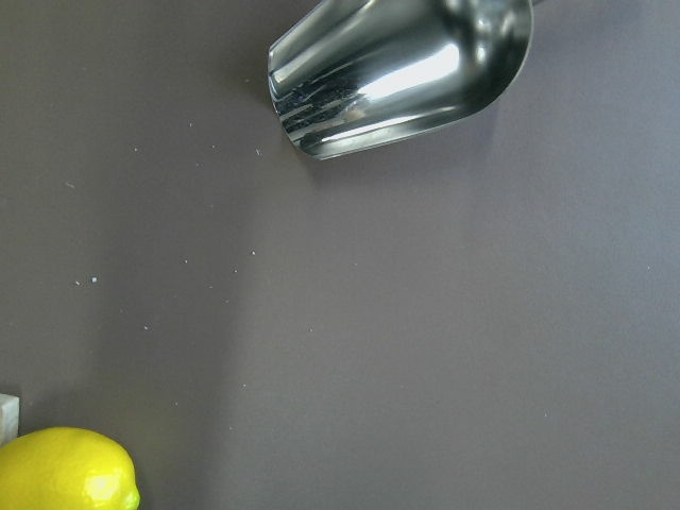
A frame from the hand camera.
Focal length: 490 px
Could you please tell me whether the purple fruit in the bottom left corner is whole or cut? The fruit in the bottom left corner is actually yellow rather than purple, and the part in view looks uncut.
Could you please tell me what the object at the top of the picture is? It is a shiny metal scoop.
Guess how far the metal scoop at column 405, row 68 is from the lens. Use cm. approximately 27.4 centimetres
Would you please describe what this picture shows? The picture shows a shiny metal scoop at the top and a yellow lemon in the bottom left corner, next to the edge of a pale object, on a plain grayish-brown surface with a few small specks.
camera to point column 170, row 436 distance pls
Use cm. approximately 32.5 centimetres
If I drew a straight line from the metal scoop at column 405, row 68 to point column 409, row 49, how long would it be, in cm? approximately 1.0 centimetres
